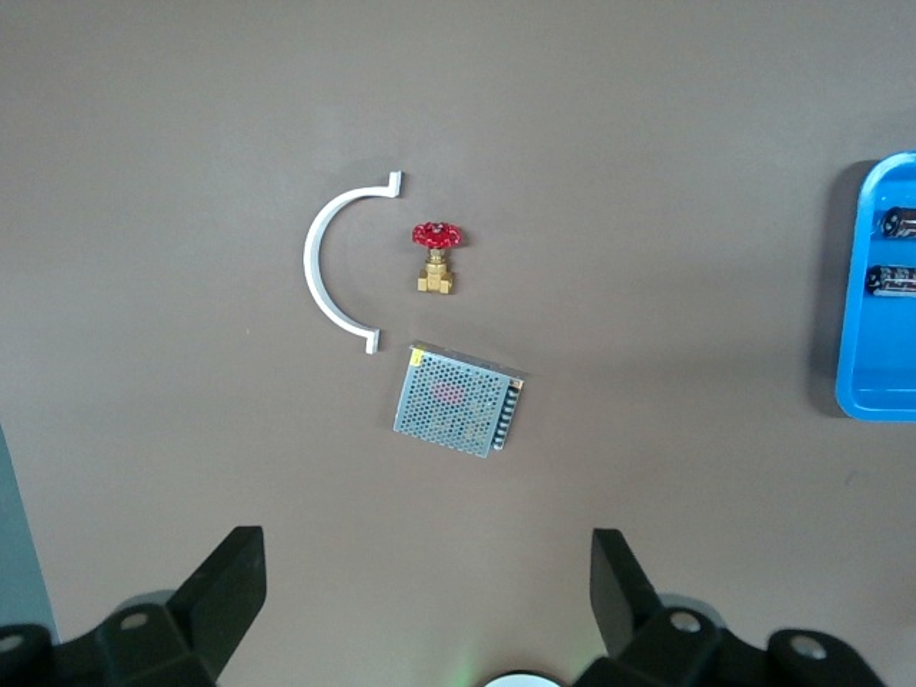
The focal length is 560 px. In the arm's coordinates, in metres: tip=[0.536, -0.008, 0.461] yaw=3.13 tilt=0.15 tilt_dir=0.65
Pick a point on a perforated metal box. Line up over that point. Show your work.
Perforated metal box: pixel (460, 400)
Spot straight below the gripper: (502, 330)
Offset right in the image: about -0.045 m
Offset up in the image: about -0.073 m
Image right, in the arm's axes = (cos(yaw), sin(yaw)) = (cos(3.13), sin(3.13)) = (-1.000, 0.012)
Image up, in the arm's axes = (-sin(yaw), cos(yaw)) = (-0.012, -1.000)
Move = offset right * image right + offset up * image up = -0.045 * (-1.000, 0.012) + (-0.073) * (-0.012, -1.000) = (0.046, 0.072) m
New position = tip + move = (0.536, -0.008) + (0.046, 0.072) = (0.582, 0.064) m
Distance to move = sqrt(0.046^2 + 0.072^2) = 0.085 m
Lined up before moving (within 0.02 m)? 0.085 >= 0.02, so no
